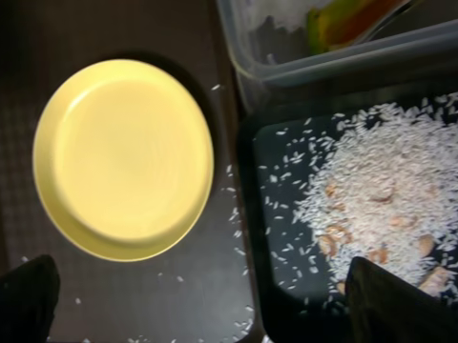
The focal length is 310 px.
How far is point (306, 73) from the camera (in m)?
0.180
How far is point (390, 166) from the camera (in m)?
0.234
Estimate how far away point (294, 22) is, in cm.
24.0
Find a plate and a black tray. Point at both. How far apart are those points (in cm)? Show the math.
Plate: at (123, 158), depth ≈ 30.0 cm
Black tray: at (298, 322), depth ≈ 26.4 cm
Gap across the image ≈ 21.3 cm
Depth gap = 30.0 - 26.4 = 3.6 cm
Total distance = √(gap across the image² + depth gap²) = √(21.3² + 3.6²) = 21.6 cm
